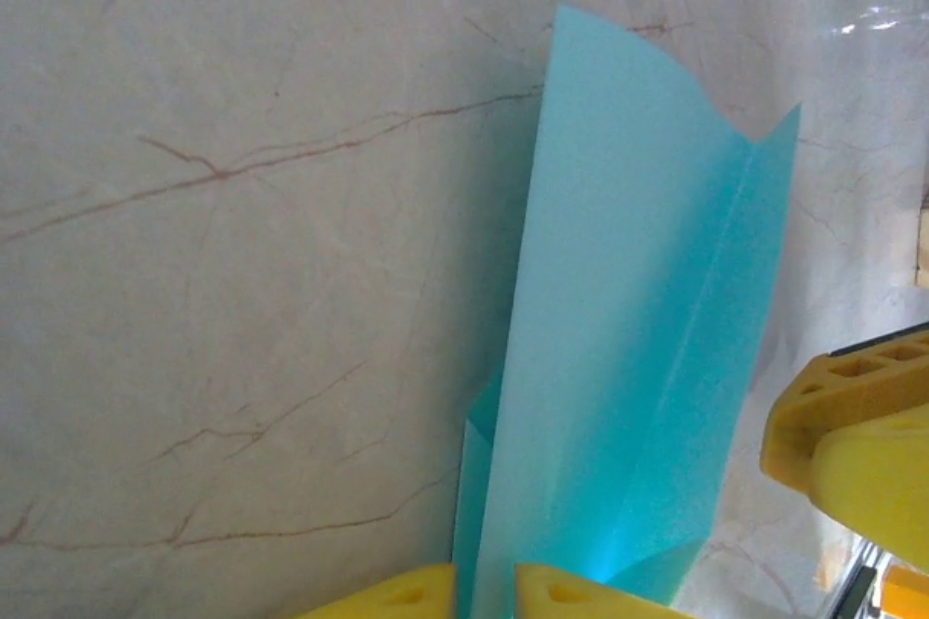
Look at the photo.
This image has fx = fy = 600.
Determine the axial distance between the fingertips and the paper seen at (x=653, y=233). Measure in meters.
about 0.044 meters

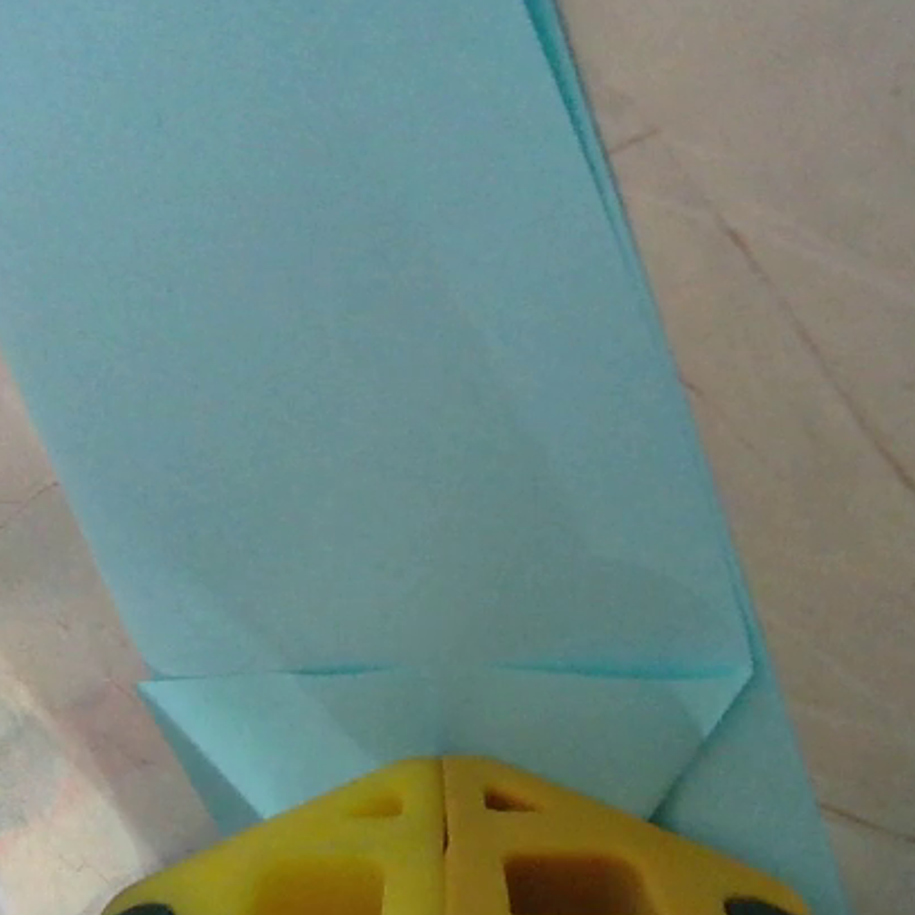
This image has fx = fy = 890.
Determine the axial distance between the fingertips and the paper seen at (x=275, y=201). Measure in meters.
about 0.017 meters

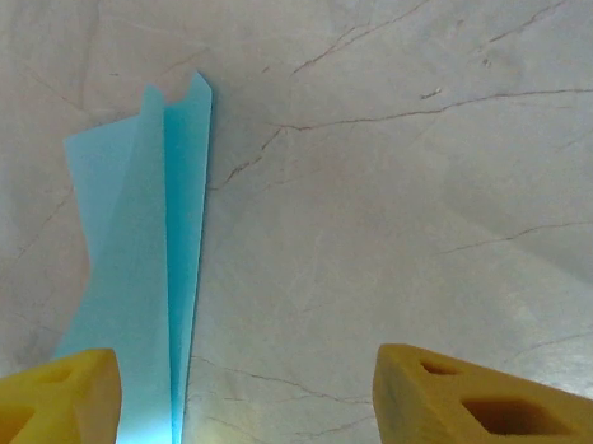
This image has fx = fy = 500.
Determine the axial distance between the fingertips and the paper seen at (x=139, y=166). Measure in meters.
about 0.102 meters

